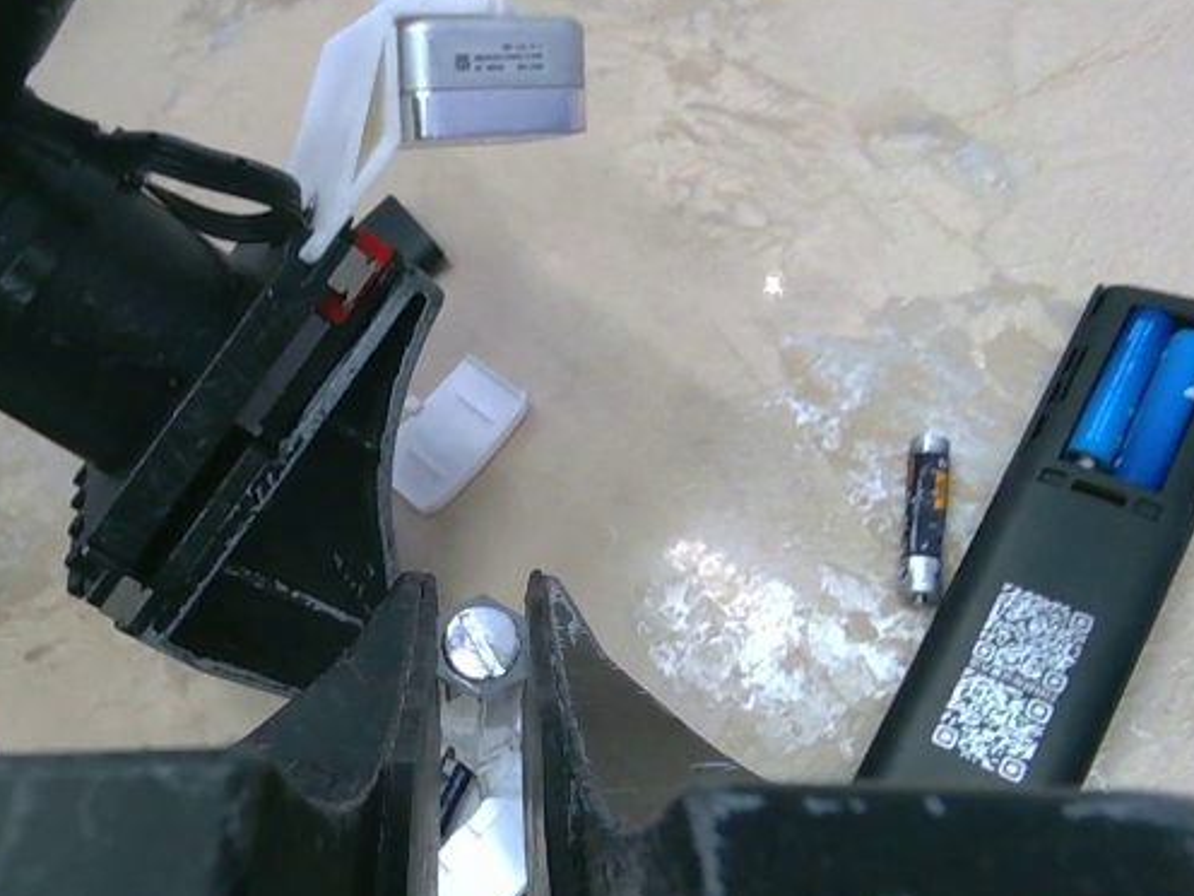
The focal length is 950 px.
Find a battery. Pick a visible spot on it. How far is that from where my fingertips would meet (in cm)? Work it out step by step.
Where the fingertips would meet: pixel (484, 596), depth ≈ 14.9 cm
Battery: pixel (932, 449), depth ≈ 23.5 cm
Forward = object depth - fingertip depth = 23.5 - 14.9 = 8.6 cm
Right of the fingertips ≈ 11.1 cm
Down from the fingertips ≈ -2.6 cm
Straight-line distance = √(forward² + right² + down²) = √(8.6² + 11.1² + (-2.6)²) = 14.3 cm
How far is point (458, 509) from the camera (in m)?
0.289
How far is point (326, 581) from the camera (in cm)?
22.0
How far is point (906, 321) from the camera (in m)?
0.262
